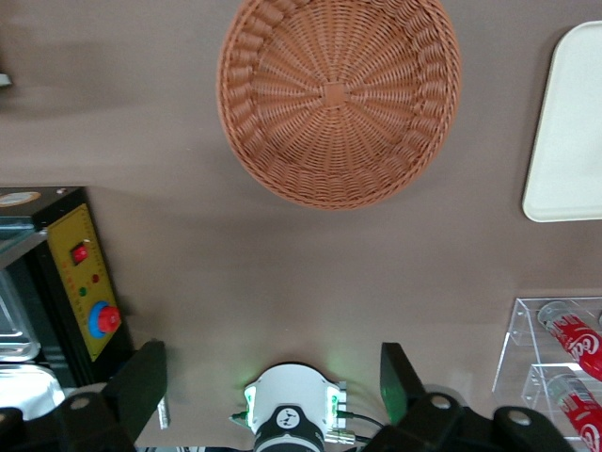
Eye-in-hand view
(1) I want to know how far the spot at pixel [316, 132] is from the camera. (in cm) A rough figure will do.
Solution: 50cm.
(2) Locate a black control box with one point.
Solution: [85, 292]
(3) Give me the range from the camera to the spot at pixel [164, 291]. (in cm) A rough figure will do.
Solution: 64cm.
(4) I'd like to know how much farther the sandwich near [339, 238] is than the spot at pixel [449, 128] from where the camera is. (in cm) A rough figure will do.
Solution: I can't spot any sandwich.
